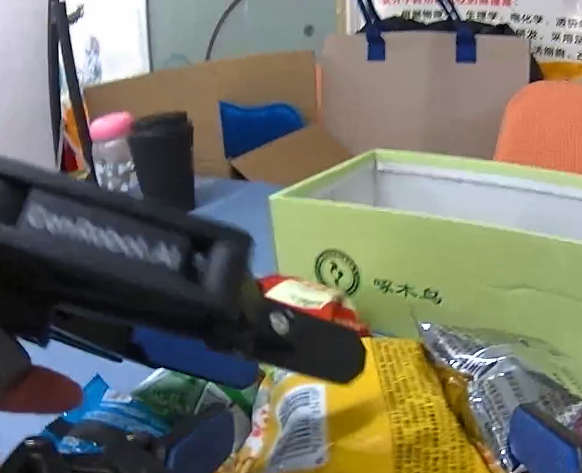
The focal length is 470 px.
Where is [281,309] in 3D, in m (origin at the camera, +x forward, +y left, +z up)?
(0.128, 0.003, -0.020)

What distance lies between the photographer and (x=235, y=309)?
0.324ft

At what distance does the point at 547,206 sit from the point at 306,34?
1096mm

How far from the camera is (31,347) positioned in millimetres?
346

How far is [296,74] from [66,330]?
891 mm

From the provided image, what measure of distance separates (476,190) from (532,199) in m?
0.05

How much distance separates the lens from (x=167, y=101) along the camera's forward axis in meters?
0.73

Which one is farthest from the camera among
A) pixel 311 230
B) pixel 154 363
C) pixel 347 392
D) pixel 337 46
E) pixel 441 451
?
pixel 337 46

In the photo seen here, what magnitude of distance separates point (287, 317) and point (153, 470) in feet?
0.20

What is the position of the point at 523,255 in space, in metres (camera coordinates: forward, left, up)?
(0.234, -0.126, -0.008)

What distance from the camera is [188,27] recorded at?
1.52m

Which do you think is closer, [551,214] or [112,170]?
[551,214]

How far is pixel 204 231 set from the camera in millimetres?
96

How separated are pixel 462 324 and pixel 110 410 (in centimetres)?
21.6

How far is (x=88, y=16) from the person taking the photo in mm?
1836

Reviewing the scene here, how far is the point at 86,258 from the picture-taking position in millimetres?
88

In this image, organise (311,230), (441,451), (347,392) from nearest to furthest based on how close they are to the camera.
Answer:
(441,451) → (347,392) → (311,230)

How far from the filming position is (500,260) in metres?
0.24

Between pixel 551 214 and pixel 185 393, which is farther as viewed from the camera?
pixel 551 214

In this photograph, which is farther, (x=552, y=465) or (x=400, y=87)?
(x=400, y=87)

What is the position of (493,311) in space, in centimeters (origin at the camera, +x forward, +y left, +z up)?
(25.7, -11.9, -4.3)

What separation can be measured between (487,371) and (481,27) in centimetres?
88.3

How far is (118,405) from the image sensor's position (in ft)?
0.78
